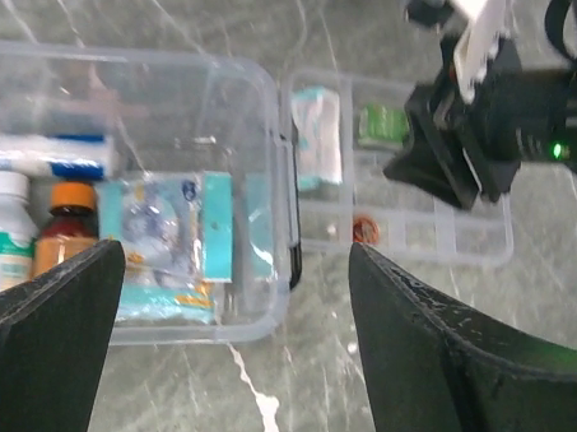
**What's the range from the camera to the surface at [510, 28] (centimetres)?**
53.0 cm

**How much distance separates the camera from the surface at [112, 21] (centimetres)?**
40.9 cm

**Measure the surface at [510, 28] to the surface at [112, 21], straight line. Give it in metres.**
0.403 m

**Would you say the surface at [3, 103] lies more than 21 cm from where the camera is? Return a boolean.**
true

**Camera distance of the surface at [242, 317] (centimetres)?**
37.9 cm

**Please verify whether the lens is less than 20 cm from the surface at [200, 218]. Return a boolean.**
false

